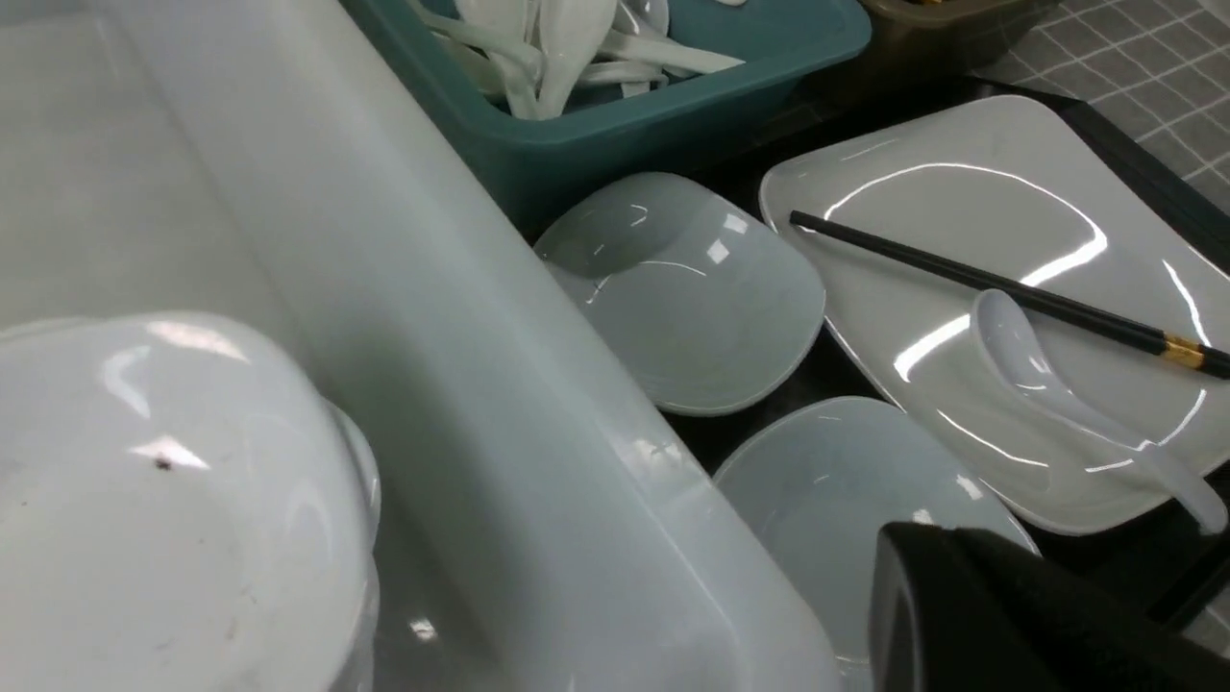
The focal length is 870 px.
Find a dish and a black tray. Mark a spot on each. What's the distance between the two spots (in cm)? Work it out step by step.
Dish: at (698, 294), depth ≈ 42.3 cm
Black tray: at (1155, 565), depth ≈ 38.1 cm
Gap in the image plane ≈ 23.1 cm
Depth gap = 42.3 - 38.1 = 4.2 cm
Distance = sqrt(gap in the image plane^2 + depth gap^2) = sqrt(23.1^2 + 4.2^2) = 23.5 cm
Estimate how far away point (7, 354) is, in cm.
21.4
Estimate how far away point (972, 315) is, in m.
0.423
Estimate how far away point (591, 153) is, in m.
0.374
